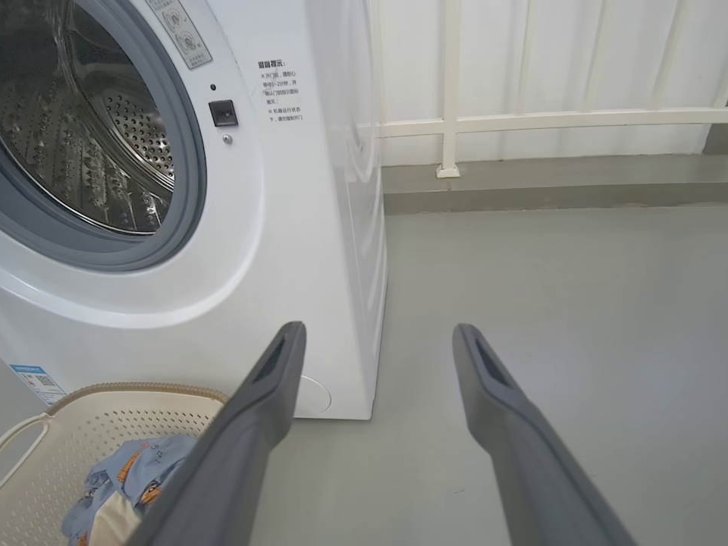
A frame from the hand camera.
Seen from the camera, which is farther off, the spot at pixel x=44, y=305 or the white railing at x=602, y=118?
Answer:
The white railing at x=602, y=118 lies farther out.
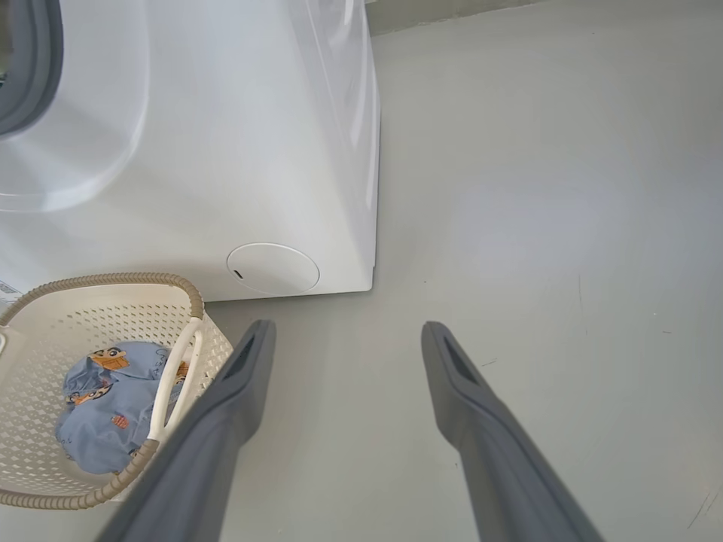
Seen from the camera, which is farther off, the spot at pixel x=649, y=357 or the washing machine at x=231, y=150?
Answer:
The spot at pixel x=649, y=357 lies farther out.
